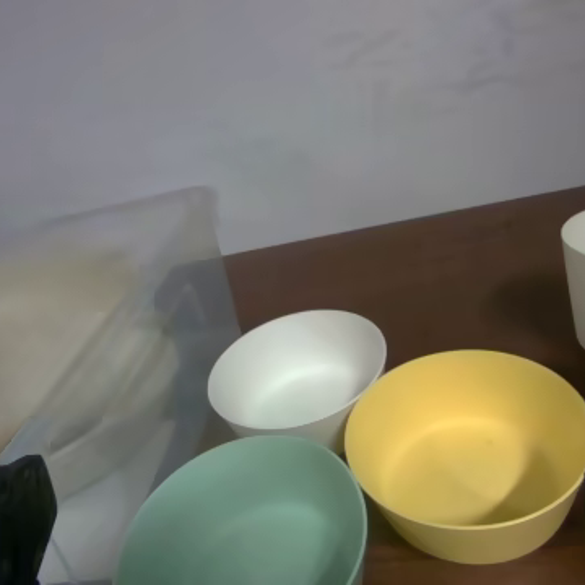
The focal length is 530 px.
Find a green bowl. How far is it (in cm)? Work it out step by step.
Location: (251, 520)
Opposite edges: (140, 510), (364, 510)
Span in pixels = 364 - 140 = 224 px
Real span ≈ 11.4 cm
Distance = focal length · real span / span in pixels = 530 · 11.4 / 224 = 27.0 cm
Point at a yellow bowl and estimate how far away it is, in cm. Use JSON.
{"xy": [470, 428], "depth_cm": 31.7}
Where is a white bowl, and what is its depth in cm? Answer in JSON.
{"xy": [290, 379], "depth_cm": 40.0}
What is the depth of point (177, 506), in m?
0.28
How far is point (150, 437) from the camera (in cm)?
32.2
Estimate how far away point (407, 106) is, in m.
0.55
